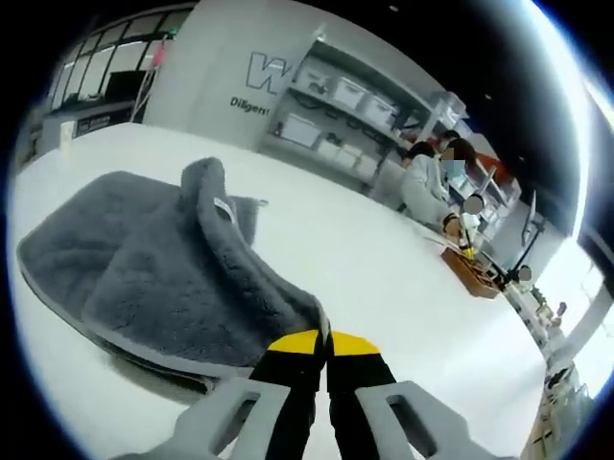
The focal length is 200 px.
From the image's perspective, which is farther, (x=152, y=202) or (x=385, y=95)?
(x=385, y=95)

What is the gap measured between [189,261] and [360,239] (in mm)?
403

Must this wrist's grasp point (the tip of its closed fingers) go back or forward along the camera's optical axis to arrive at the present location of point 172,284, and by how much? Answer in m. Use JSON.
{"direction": "forward", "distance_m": 0.036}

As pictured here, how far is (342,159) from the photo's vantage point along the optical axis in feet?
7.107

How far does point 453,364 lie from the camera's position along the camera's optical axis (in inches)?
9.93

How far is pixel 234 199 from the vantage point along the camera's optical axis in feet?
1.170

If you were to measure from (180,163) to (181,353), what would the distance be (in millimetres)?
482

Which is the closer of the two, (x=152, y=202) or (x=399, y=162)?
(x=152, y=202)

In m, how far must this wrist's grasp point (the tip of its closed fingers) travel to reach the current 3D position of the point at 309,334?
0.033

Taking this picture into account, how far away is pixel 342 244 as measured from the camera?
1.437 ft

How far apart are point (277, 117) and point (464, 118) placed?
3.020m

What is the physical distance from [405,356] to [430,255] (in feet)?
1.843

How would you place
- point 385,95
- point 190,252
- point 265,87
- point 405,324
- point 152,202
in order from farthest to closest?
point 385,95 → point 265,87 → point 405,324 → point 152,202 → point 190,252

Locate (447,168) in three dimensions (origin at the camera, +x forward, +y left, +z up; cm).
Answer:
(105.0, -82.4, 45.3)

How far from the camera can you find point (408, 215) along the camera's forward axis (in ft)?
3.816

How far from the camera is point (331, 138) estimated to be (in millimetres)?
2325

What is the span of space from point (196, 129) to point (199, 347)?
2638 mm

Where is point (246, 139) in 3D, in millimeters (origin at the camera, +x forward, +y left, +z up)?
(2130, 879, 1205)

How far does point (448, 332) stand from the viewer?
33.1 cm

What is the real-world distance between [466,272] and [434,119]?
1.915 meters

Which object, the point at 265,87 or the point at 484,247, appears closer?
the point at 265,87

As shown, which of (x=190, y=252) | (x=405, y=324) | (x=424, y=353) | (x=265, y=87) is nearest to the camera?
(x=190, y=252)

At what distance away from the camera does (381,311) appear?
1.000ft

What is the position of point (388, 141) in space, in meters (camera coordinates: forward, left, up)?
(2.399, -0.936, 1.318)

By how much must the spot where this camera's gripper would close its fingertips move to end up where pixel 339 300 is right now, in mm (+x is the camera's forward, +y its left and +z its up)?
(160, -19, -35)

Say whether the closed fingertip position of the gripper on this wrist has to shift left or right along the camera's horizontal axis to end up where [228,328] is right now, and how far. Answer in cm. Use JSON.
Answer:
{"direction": "left", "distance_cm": 9.1}

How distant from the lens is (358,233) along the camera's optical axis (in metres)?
0.534
